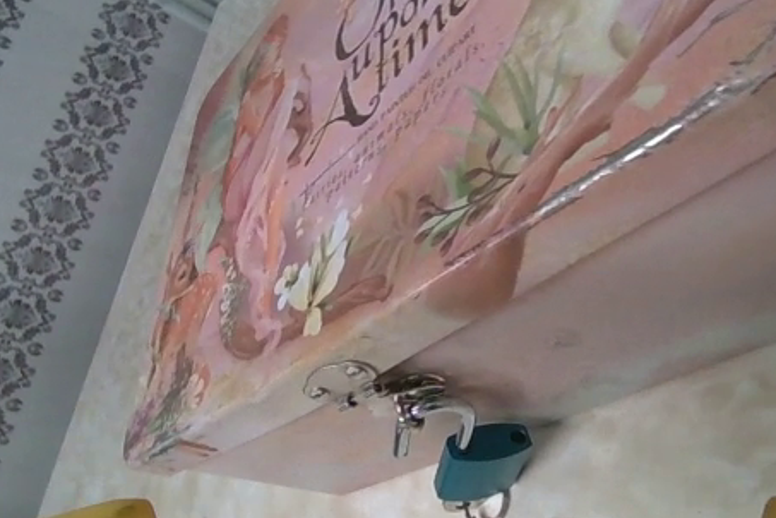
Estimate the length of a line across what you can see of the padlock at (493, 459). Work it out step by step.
Real span ≈ 2.8 cm
Endpoints: (435, 474), (531, 450)
Span in pixels = √((531 − 435)² + (474 − 450)²) = 99 px
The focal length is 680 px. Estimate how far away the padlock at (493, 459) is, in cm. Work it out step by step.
Depth = focal length × real span / span in pixels = 680 × 2.8 / 99 = 19.2 cm
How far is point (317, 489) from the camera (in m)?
0.26
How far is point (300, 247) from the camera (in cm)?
18.0
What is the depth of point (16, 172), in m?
0.71
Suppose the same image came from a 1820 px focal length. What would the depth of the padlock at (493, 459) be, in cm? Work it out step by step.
Depth = focal length × real span / span in pixels = 1820 × 2.8 / 99 = 51.5 cm
